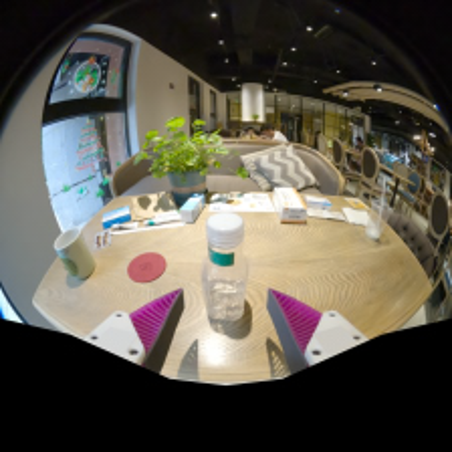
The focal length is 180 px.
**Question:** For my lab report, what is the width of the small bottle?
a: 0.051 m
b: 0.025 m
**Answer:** a

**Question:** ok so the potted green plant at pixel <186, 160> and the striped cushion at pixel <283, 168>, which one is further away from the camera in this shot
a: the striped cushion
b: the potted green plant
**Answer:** a

